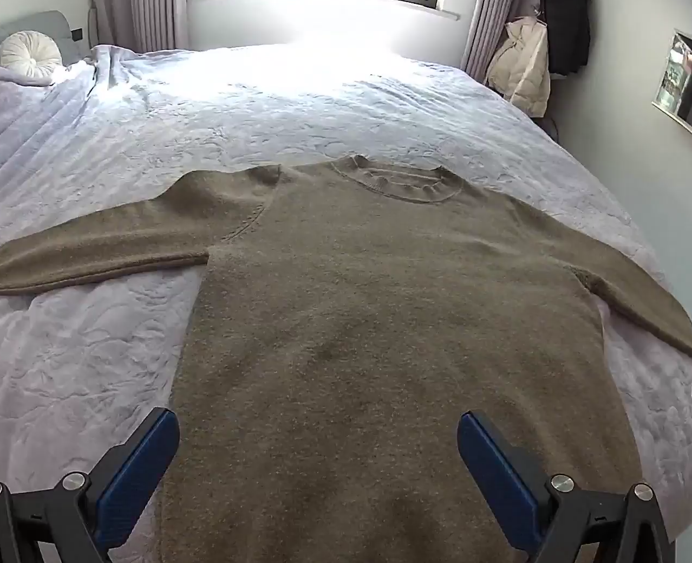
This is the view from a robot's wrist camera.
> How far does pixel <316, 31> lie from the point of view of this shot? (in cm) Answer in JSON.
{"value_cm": 159.7}
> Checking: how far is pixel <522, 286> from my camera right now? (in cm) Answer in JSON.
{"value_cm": 33.0}
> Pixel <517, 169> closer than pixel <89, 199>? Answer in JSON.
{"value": false}
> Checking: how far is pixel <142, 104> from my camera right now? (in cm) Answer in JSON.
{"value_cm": 61.2}
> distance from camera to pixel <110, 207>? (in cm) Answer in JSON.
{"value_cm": 34.4}
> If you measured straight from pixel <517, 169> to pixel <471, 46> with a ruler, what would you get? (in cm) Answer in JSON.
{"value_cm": 163.9}
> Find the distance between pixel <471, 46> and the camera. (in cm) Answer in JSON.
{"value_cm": 157.7}
